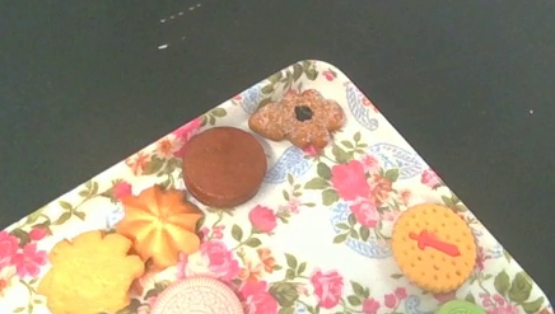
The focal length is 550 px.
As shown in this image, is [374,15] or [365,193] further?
[374,15]

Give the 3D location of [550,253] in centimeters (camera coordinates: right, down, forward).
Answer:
(16.5, 5.8, 32.5)

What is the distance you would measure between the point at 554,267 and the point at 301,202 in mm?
156

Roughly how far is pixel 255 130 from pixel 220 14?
93mm

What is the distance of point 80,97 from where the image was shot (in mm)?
321

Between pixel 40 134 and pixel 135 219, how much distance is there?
0.076 m

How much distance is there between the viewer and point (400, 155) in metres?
0.327

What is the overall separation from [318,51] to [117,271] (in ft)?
0.610

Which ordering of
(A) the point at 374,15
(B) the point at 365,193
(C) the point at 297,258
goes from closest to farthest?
(C) the point at 297,258, (B) the point at 365,193, (A) the point at 374,15

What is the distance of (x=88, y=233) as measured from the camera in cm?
27.3

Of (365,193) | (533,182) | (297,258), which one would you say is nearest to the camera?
(297,258)

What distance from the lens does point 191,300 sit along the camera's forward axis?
27.3 cm

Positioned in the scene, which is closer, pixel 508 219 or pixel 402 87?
pixel 508 219

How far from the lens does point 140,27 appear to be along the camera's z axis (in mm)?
348

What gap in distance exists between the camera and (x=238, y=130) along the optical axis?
1.002 ft

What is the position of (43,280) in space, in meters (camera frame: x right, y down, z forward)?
(-0.105, 0.055, 0.262)

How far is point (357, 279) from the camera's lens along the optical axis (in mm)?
297

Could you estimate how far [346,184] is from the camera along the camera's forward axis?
32.1 cm

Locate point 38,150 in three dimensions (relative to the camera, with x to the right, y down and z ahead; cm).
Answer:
(-12.6, -0.4, 30.3)

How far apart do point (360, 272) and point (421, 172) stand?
7.0 centimetres

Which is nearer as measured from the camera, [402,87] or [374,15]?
[402,87]

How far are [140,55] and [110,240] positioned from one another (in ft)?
0.400

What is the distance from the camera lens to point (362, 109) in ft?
1.097
